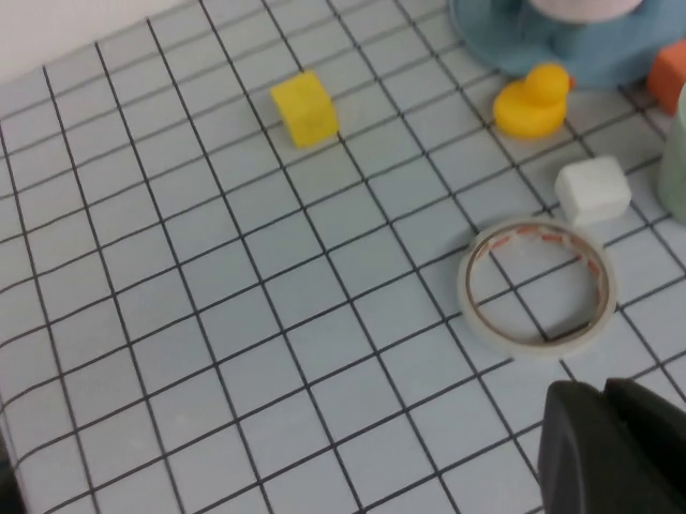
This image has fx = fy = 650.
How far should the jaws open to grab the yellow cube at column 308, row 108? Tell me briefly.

To fit around the yellow cube at column 308, row 108, the fingers should spread 3.8 cm.

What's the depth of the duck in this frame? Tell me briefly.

The depth of the duck is 44.4 cm.

